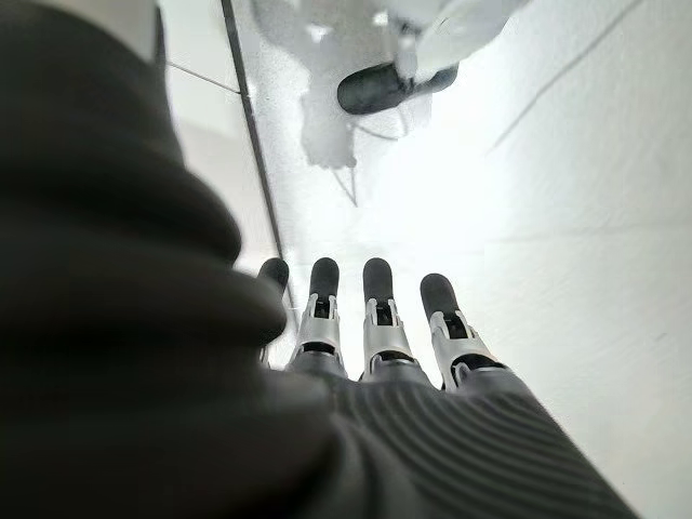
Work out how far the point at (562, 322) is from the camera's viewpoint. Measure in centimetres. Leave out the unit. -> 51.9
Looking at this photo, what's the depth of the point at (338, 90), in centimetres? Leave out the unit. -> 48.9
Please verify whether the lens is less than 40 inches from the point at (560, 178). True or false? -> True
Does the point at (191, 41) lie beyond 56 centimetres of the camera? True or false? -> False
